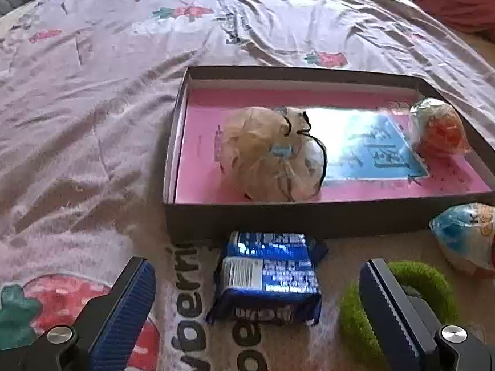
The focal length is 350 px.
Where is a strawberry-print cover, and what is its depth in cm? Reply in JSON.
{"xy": [67, 134], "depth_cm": 30.7}
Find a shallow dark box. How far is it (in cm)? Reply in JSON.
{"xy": [324, 216], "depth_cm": 23.1}
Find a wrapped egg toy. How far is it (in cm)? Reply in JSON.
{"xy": [438, 128], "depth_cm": 30.6}
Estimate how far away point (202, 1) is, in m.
0.671
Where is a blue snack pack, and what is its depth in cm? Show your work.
Pixel: (270, 285)
Opposite edges: (215, 276), (317, 280)
Apparent size = sqrt((317 - 215)**2 + (280 - 276)**2) = 102 px
True size ~ 5.8 cm
Distance = focal length * true size / apparent size = 350 * 5.8 / 102 = 19.9 cm
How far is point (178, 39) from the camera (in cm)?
51.2
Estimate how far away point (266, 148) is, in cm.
26.5
